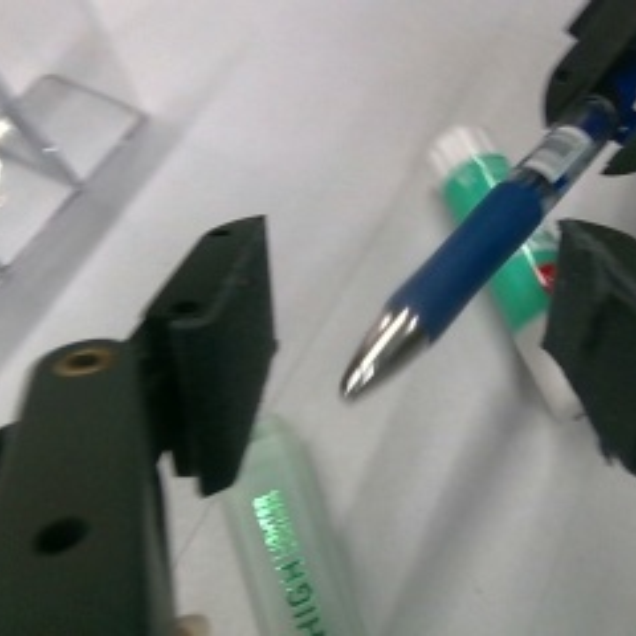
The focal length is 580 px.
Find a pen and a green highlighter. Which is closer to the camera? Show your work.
Pen: at (425, 303), depth ≈ 10.4 cm
Green highlighter: at (470, 165), depth ≈ 18.0 cm
Comparison: 10.4 < 18.0
Closer to the camera: pen
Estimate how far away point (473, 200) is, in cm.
17.8
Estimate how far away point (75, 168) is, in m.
0.215
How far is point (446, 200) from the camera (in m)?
0.189
